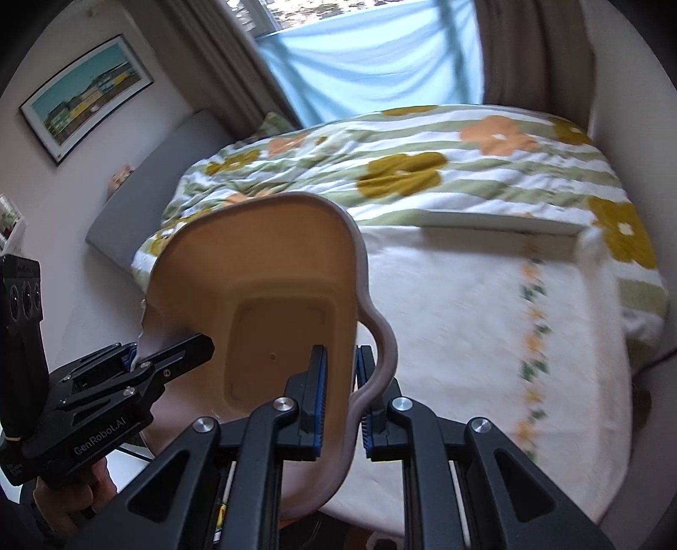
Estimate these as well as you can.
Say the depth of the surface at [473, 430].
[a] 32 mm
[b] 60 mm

[b]

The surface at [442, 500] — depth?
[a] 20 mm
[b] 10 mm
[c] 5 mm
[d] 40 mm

[d]

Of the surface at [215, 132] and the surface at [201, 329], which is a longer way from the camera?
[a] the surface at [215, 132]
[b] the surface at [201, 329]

[a]

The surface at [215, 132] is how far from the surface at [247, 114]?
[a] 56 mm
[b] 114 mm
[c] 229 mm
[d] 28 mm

[c]

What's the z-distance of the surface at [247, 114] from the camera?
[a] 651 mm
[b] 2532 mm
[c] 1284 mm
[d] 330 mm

[c]

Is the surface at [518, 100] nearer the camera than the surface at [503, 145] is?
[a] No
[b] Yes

[a]

